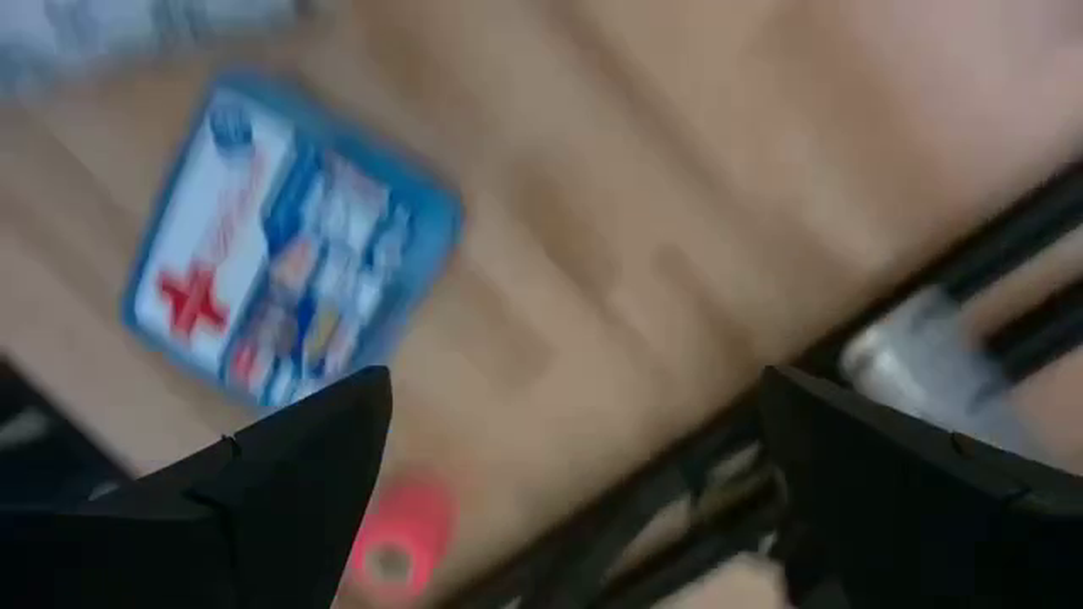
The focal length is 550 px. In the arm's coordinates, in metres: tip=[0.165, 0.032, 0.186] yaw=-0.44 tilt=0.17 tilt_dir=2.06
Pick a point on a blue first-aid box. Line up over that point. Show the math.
Blue first-aid box: at (302, 235)
Spot straight below the gripper: (609, 249)
Gap right in the picture: about -0.145 m
Gap up in the picture: about 0.010 m
Picture right, in the arm's axes = (cos(yaw), sin(yaw)) = (cos(-0.44), sin(-0.44)) = (0.905, -0.426)
Picture up, in the arm's axes = (-sin(yaw), cos(yaw)) = (0.426, 0.905)
Move = gap right * picture right + gap up * picture up = -0.145 * (0.905, -0.426) + 0.010 * (0.426, 0.905) = (-0.127, 0.071) m
New position = tip + move = (0.165, 0.032) + (-0.127, 0.071) = (0.038, 0.103) m
Length of the move = sqrt((-0.127)^2 + 0.071^2) = 0.145 m
Lined up before moving (within 0.02 m)? 0.145 >= 0.02, so no
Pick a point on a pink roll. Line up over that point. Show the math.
Pink roll: at (403, 535)
Spot straight below the gripper: (609, 249)
Gap right in the picture: about -0.114 m
Gap up in the picture: about -0.170 m
Picture right, in the arm's axes = (cos(yaw), sin(yaw)) = (cos(-0.44), sin(-0.44)) = (0.905, -0.426)
Picture up, in the arm's axes = (-sin(yaw), cos(yaw)) = (0.426, 0.905)
Move = gap right * picture right + gap up * picture up = -0.114 * (0.905, -0.426) + (-0.170) * (0.426, 0.905) = (-0.176, -0.105) m
New position = tip + move = (0.165, 0.032) + (-0.176, -0.105) = (-0.011, -0.073) m
Length of the move = sqrt((-0.176)^2 + (-0.105)^2) = 0.205 m
Lined up before moving (within 0.02 m)? 0.205 >= 0.02, so no
